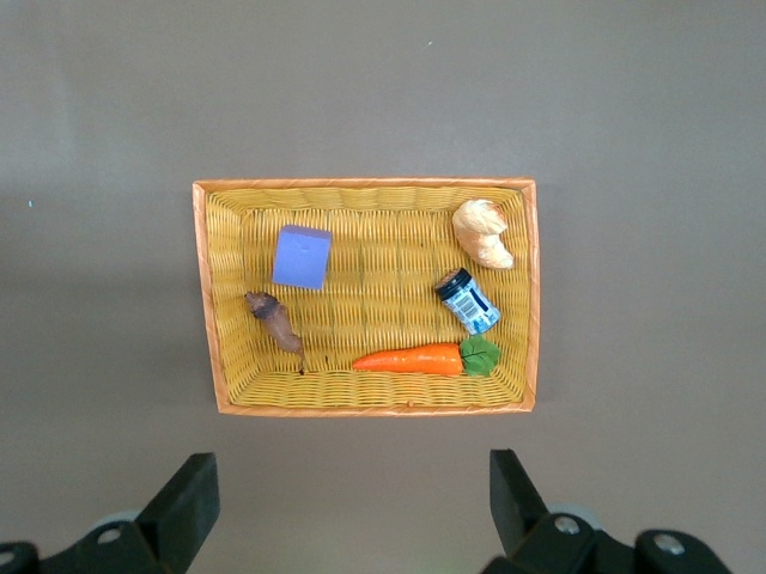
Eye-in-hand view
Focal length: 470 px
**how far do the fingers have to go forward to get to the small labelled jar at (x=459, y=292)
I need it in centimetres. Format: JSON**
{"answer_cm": 40.1}

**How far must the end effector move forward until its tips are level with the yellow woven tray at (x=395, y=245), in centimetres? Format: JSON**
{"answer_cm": 44.2}

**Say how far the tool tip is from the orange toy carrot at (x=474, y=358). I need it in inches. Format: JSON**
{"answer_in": 17.1}

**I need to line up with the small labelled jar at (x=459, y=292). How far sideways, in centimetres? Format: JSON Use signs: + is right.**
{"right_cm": 10.3}

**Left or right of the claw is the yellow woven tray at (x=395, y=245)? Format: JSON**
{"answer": "right"}

